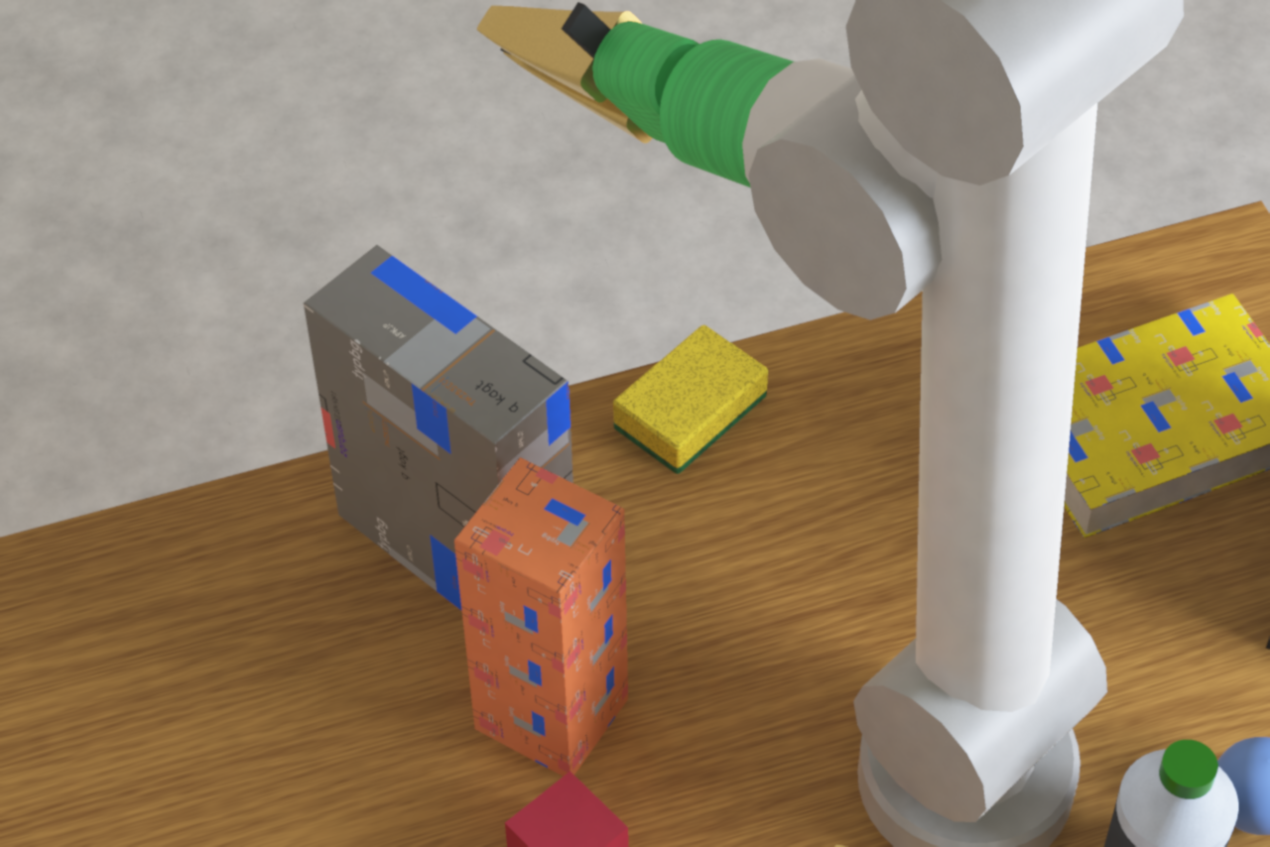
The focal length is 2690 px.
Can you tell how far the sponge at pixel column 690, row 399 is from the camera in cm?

173cm

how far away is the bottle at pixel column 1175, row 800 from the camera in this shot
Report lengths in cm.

146cm

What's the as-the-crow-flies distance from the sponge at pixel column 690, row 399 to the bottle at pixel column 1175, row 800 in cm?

44cm

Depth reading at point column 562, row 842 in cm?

152cm

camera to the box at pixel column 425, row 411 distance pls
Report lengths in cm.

152cm

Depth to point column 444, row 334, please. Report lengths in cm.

153cm

